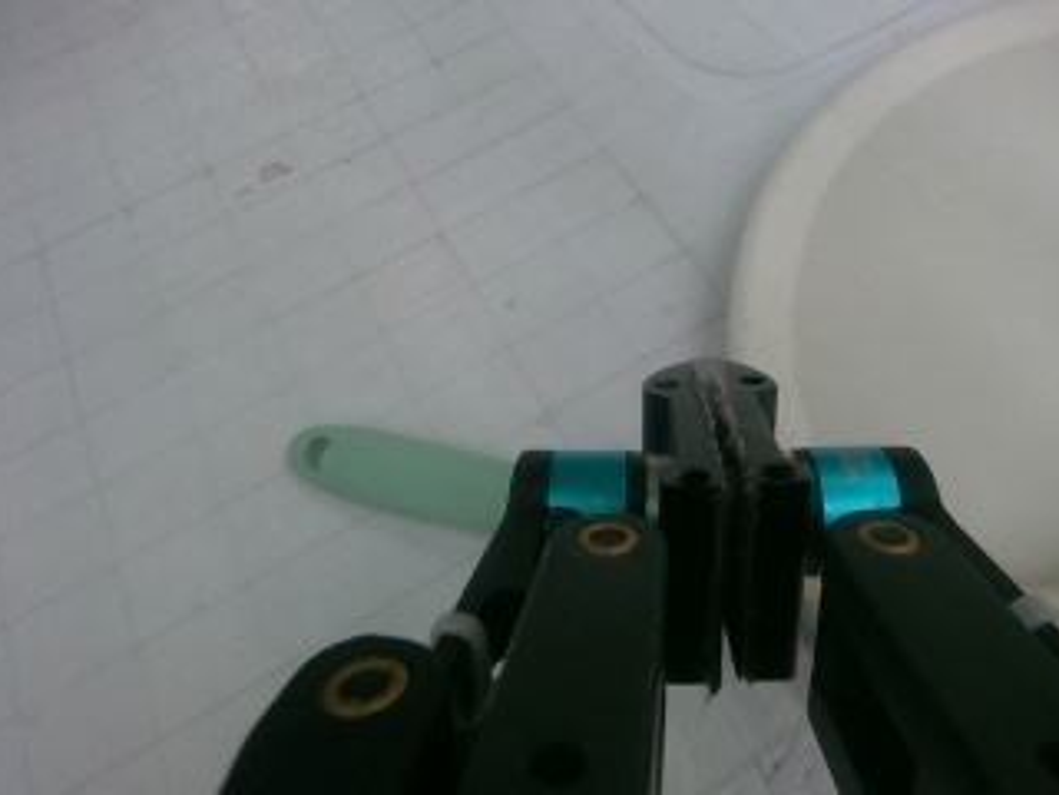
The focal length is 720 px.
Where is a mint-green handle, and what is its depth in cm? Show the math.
Pixel: (408, 475)
Edge pixels: (388, 511), (406, 437)
Apparent size = sqrt((406 - 388)^2 + (511 - 437)^2) = 76 px
Physical size: about 1.5 cm
Distance from the camera = focal length * physical size / apparent size = 720 * 1.5 / 76 = 14.2 cm
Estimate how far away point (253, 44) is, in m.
0.220
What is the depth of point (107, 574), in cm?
15.1
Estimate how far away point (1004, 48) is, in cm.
17.6
